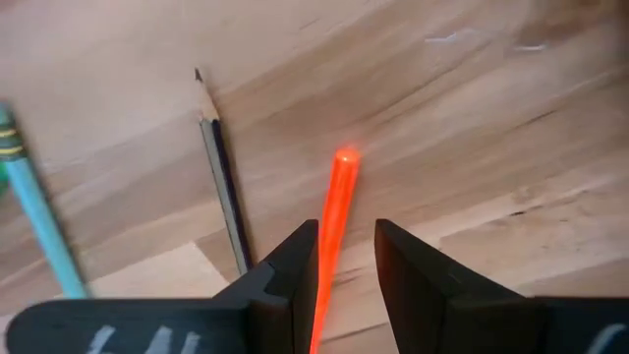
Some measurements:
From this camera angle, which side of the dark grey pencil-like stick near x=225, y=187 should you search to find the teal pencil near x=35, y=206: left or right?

left

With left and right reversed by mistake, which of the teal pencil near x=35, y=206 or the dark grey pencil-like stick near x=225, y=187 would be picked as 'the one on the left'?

the dark grey pencil-like stick

